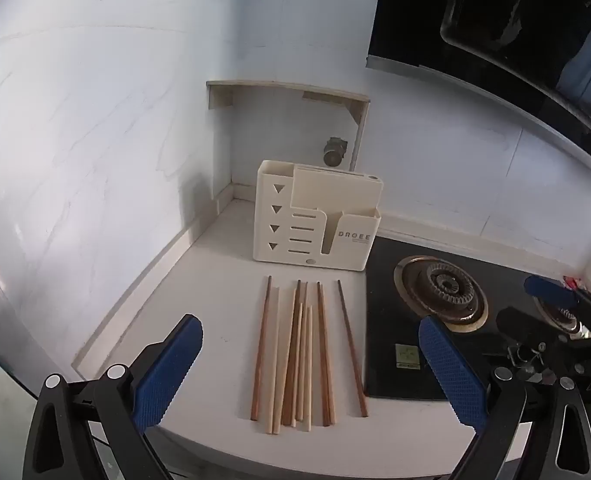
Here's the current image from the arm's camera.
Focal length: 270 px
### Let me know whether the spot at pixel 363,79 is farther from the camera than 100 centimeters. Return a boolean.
false

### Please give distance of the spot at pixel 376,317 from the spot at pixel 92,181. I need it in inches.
16.8 inches

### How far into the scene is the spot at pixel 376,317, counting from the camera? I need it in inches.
15.0 inches

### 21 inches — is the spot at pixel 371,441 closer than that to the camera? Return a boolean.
true

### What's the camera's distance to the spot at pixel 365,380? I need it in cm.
29.1 centimeters

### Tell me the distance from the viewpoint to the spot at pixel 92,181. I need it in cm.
23.2 centimeters

